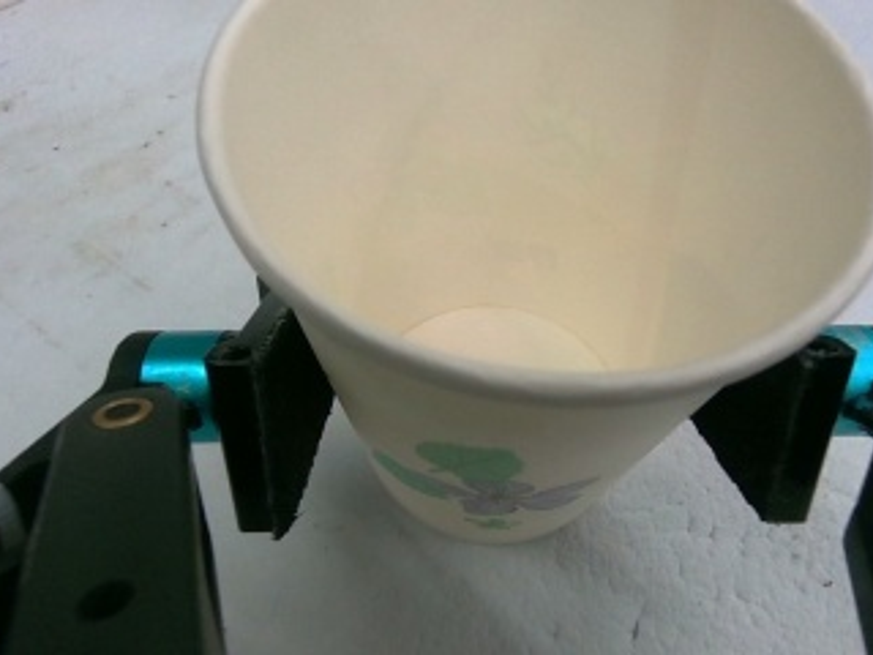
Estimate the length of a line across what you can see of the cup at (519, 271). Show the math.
True size ≈ 5.2 cm
Opposite edges: (257, 271), (868, 271)
Size in the image = 868 - 257 = 611 px
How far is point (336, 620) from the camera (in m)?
0.10
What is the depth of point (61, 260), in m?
0.15
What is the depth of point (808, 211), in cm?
6.4
